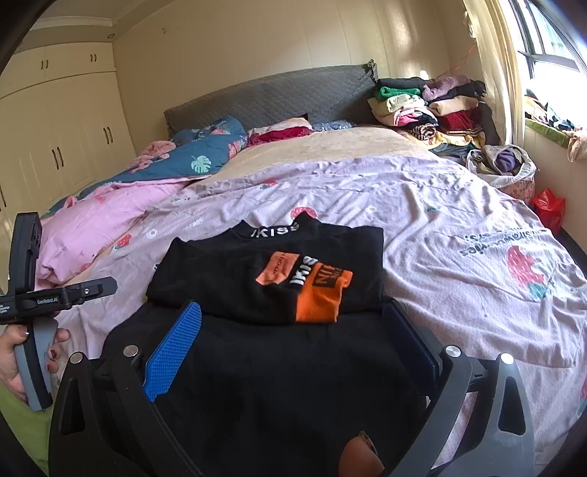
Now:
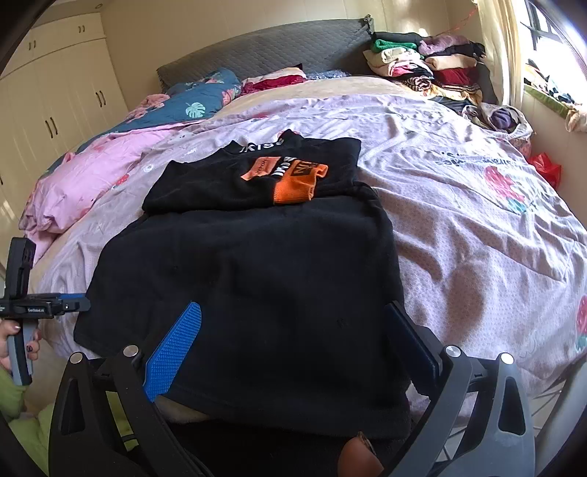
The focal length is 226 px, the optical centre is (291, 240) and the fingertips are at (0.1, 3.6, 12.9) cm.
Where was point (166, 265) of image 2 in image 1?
[181, 384]
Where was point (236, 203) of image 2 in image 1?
[253, 317]
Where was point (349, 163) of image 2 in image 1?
[375, 268]
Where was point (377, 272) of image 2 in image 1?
[405, 410]
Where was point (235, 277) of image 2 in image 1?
[260, 413]
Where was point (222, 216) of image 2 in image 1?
[238, 331]
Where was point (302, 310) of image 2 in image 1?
[331, 449]
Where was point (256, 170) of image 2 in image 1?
[273, 270]
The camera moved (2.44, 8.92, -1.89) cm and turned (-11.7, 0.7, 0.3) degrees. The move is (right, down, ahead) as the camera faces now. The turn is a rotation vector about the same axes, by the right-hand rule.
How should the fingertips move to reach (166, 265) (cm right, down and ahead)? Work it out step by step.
Same point in image 1: (181, 384)
Lens distortion: too large to triangulate
Depth by eye ≈ 23.8 cm
Right of the camera ≈ -14.9 cm
Down from the camera ≈ 2.9 cm
From the fingertips = (right, down, depth) − fingertips = (-14.9, 2.9, 23.8) − (0.1, 3.6, 12.9) = (-15.0, -0.7, 10.9) cm
Would the fingertips close on that exact spot? no
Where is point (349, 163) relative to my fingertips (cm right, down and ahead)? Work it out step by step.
Same point in image 1: (375, 268)
Lens distortion: too large to triangulate
Depth by eye ≈ 31.0 cm
Right of the camera ≈ 8.4 cm
Down from the camera ≈ -11.4 cm
From the fingertips = (right, down, depth) − fingertips = (8.4, -11.4, 31.0) − (0.1, 3.6, 12.9) = (8.3, -15.0, 18.1) cm
Would the fingertips close on that exact spot? no
